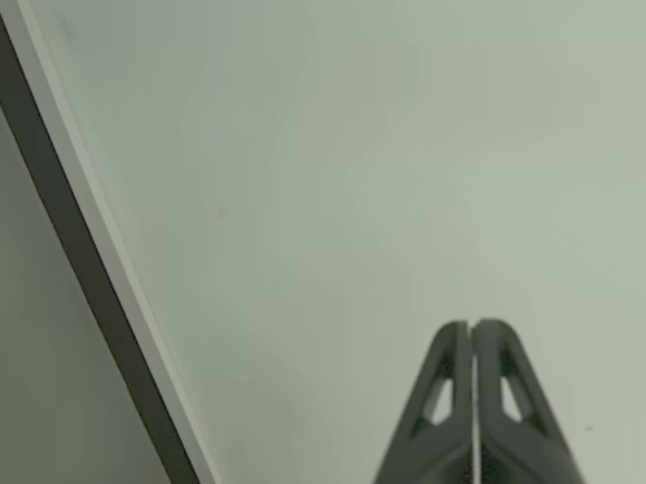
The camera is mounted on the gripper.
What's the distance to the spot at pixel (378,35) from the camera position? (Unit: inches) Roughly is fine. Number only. 24
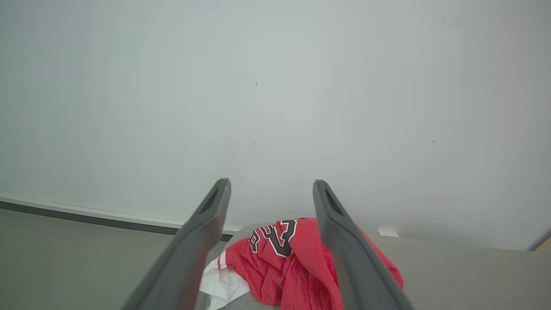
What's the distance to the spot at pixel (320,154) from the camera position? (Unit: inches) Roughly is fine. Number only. 25
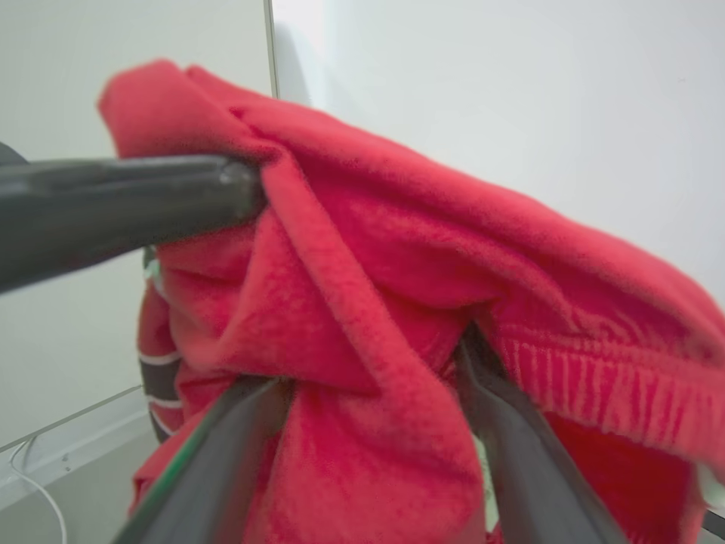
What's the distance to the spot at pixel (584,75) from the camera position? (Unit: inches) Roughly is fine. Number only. 19
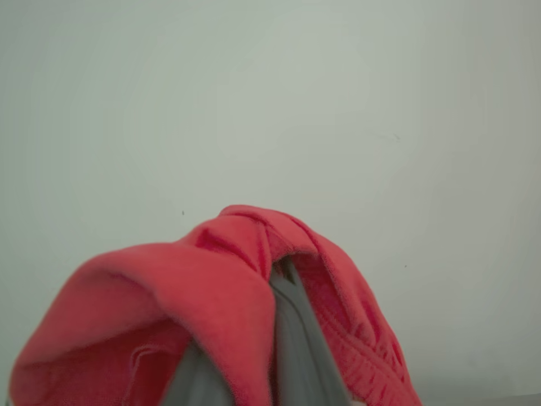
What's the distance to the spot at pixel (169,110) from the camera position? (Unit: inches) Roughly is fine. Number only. 20
